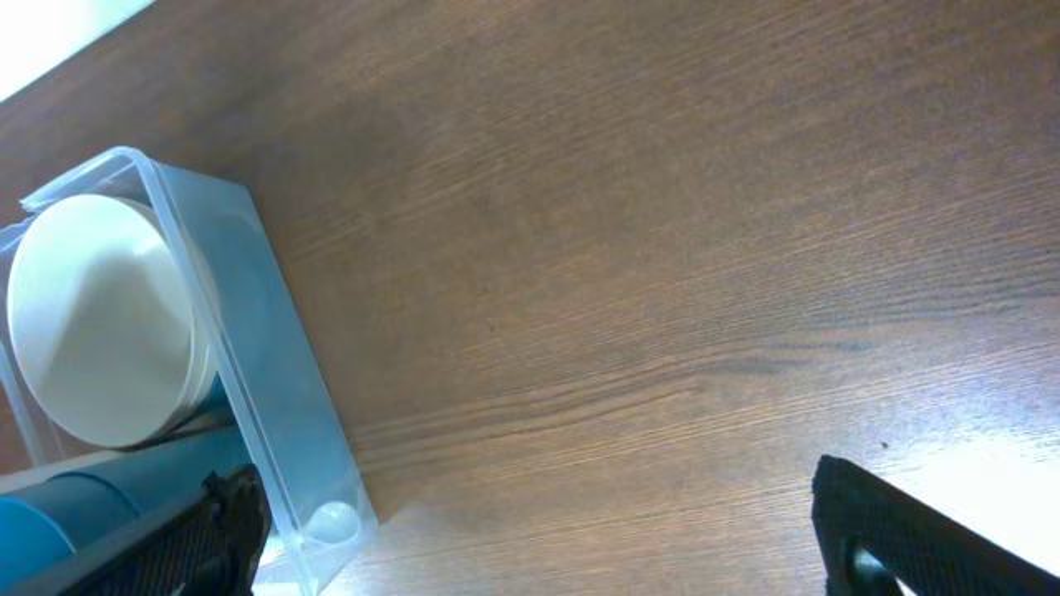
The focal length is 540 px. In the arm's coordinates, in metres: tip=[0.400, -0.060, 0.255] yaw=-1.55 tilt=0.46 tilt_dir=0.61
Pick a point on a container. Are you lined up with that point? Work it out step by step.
Container: at (325, 522)
Going straight down, the gripper lands at: (636, 332)
Error right in the picture ≈ -0.197 m
Error up in the picture ≈ -0.128 m
Picture right, in the arm's axes = (cos(yaw), sin(yaw)) = (cos(-1.55), sin(-1.55)) = (0.021, -1.000)
Picture up, in the arm's axes = (-sin(yaw), cos(yaw)) = (1.000, 0.021)
Move = error right × picture right + error up × picture up = -0.197 × (0.021, -1.000) + (-0.128) × (1.000, 0.021) = (-0.132, 0.194) m
New position = tip + move = (0.400, -0.060) + (-0.132, 0.194) = (0.268, 0.134) m
Distance to move = √((-0.132)² + 0.194²) = 0.235 m
Lined up (within 0.02 m)? 0.235 ≥ 0.02, so no
